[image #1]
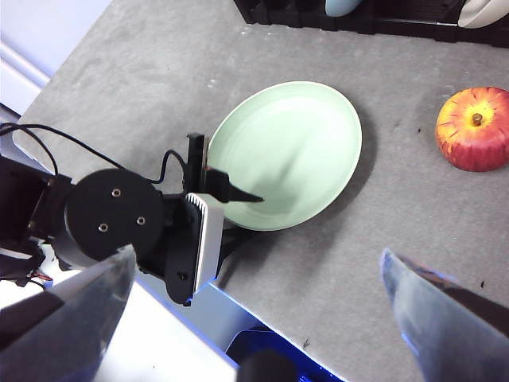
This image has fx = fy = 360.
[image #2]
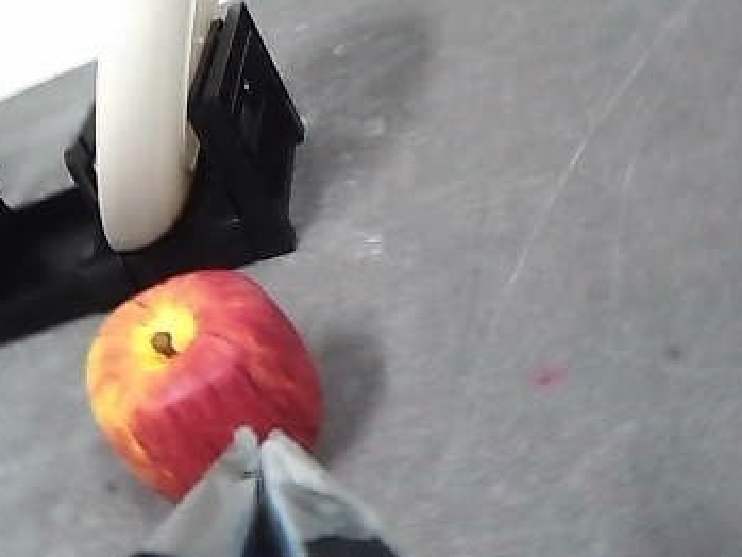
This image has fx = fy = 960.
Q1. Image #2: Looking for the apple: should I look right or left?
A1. left

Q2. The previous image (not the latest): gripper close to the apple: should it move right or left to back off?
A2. left

